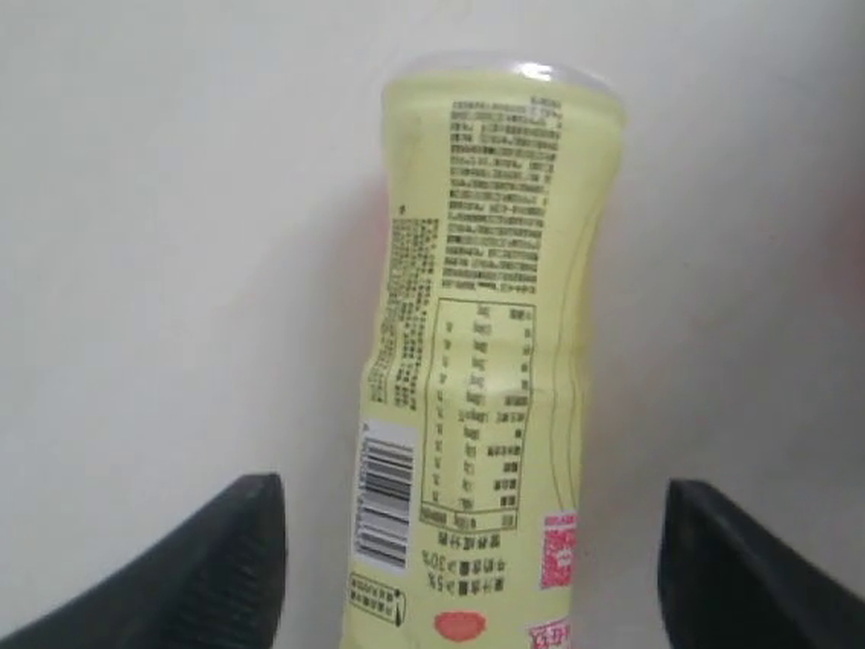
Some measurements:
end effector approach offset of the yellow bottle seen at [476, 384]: 6 cm.
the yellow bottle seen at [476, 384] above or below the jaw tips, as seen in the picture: Above.
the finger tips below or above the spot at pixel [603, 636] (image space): Above.
